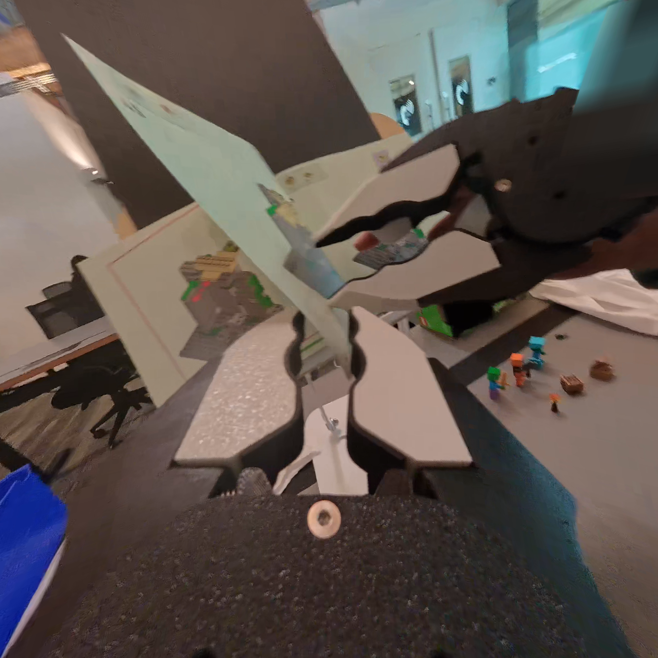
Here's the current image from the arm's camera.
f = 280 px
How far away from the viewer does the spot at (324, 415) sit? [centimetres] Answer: Depth: 36.2 centimetres.
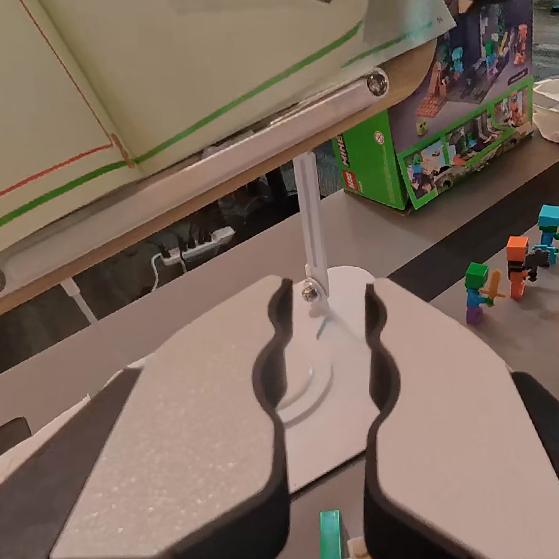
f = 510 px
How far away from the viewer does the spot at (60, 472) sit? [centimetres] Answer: Depth: 7.5 centimetres.
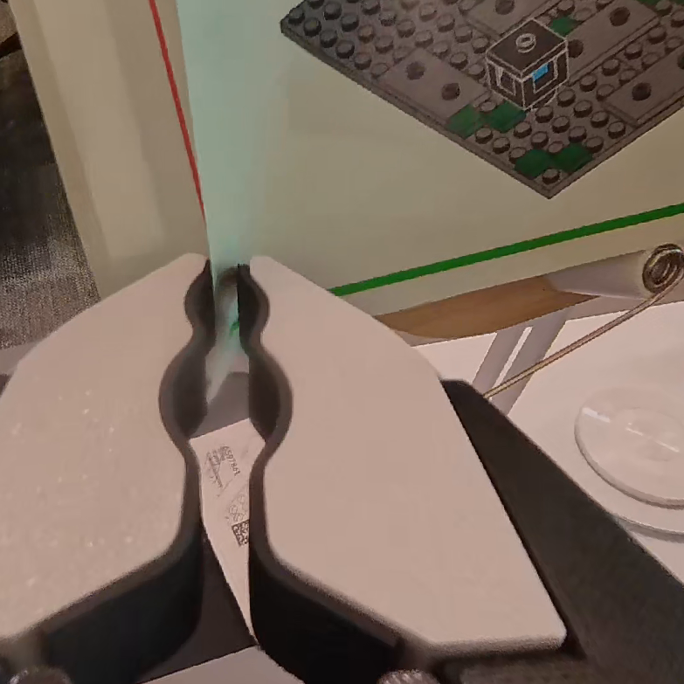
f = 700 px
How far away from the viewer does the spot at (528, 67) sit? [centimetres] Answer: Depth: 14.3 centimetres.
